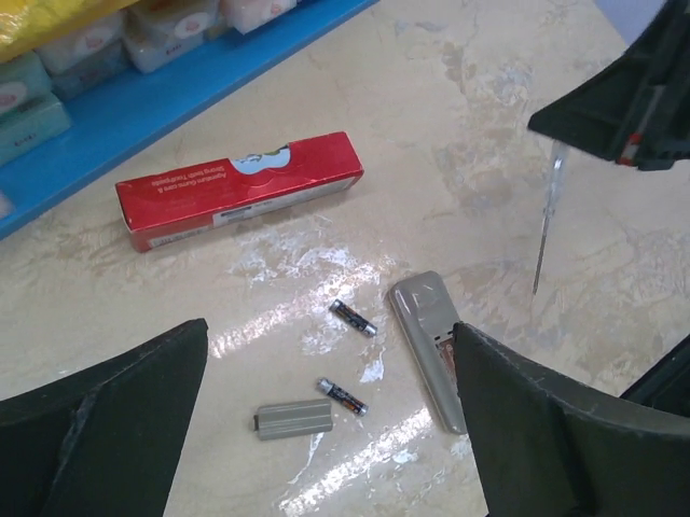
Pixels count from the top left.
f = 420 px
Prompt: Please report the distance between the lens and point (57, 308). In cm, please. No need to be exact. Leave out the unit.
Response: 30

Prompt: Between point (612, 408) and point (143, 491), which is at greater depth?
Response: point (143, 491)

Prompt: What's the camera's distance to point (181, 391)? In cm, please. No need to be exact. Leave out the unit.
Response: 12

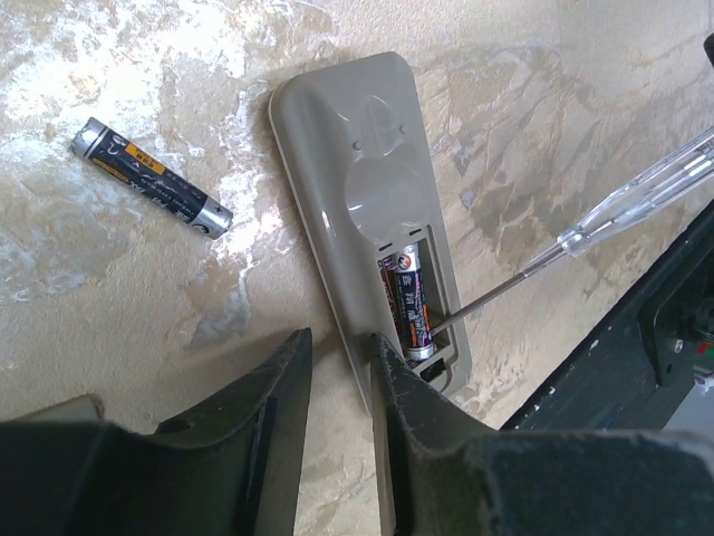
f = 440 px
Prompt: Please report the distance between the lens and point (273, 182). In cm, please. No need to be exact. Leave out the unit.
Response: 14

Prompt: Between point (339, 111) and point (198, 431), which is at greater depth?
Response: point (339, 111)

Prompt: What's the camera's distance to point (407, 158)? In cm, please. No need to be exact. Leave out the unit.
Response: 14

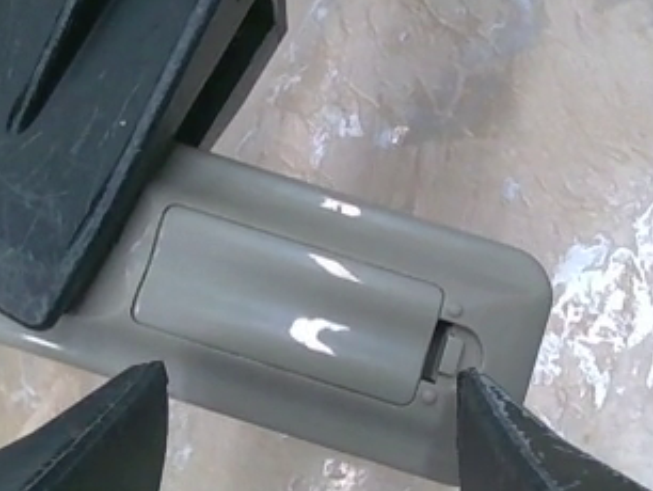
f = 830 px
Prompt: Please report the distance between the lens and point (39, 5). In cm, please. No need to be exact. Leave out the unit.
Response: 15

Prompt: Between point (304, 48) and point (195, 116), which is at greater depth?
Response: point (304, 48)

Prompt: What's the camera's distance to point (572, 24)? In cm, please. No need to be exact. Leave out the unit.
Response: 33

